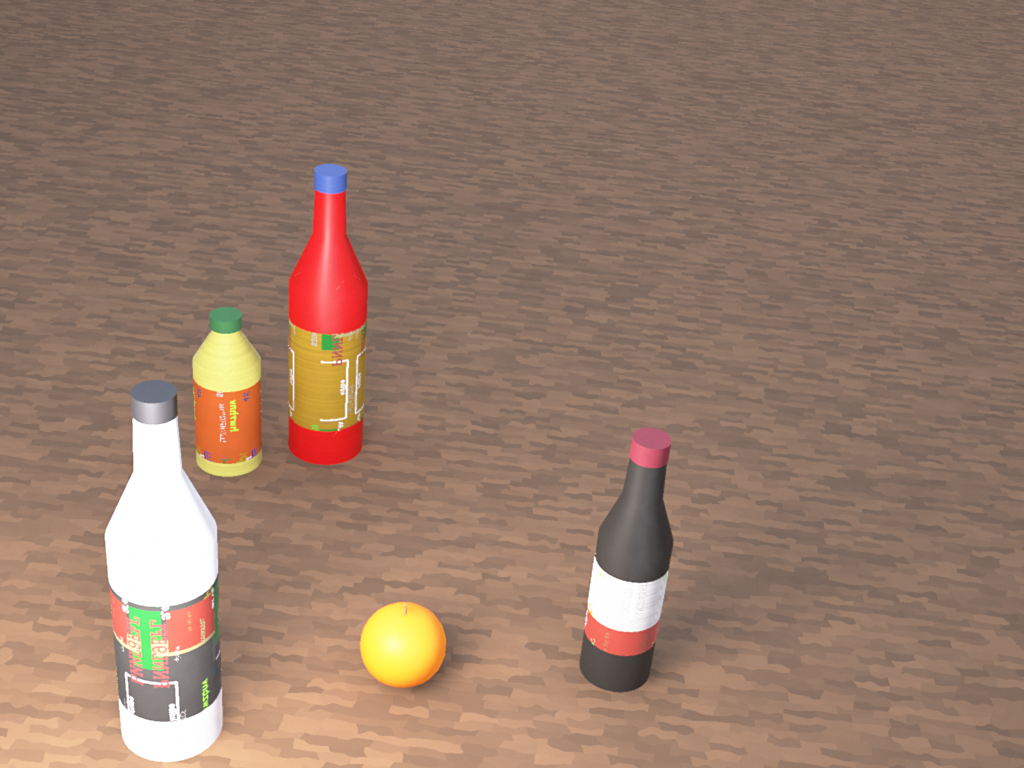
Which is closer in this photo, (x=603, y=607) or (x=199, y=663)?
(x=199, y=663)

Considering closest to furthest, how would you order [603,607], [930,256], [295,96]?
[603,607] → [930,256] → [295,96]

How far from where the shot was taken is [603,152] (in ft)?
7.20

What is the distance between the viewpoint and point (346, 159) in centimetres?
207.7

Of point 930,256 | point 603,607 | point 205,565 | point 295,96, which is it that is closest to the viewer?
point 205,565

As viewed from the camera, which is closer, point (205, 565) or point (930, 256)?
point (205, 565)

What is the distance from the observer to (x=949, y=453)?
1494 mm

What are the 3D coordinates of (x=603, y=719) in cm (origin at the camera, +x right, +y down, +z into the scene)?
(7.4, 27.0, 109.8)

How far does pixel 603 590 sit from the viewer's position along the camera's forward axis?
1085 mm

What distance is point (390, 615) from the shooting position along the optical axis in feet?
3.58

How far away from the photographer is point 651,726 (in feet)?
3.60

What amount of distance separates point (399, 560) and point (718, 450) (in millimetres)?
395

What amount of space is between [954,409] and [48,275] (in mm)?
1096

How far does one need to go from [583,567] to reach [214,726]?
0.38 metres

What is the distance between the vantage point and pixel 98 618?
1.15m

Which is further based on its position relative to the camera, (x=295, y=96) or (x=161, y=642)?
(x=295, y=96)

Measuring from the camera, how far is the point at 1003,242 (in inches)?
79.42

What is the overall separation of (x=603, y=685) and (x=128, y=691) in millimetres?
379

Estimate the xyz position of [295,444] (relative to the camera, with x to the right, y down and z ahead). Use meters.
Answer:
(-0.218, 0.061, 1.374)

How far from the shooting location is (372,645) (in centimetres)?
108.1

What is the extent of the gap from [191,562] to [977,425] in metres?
0.97

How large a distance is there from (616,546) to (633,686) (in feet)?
0.47

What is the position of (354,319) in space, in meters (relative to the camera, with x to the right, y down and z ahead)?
(-0.150, -0.062, 1.303)
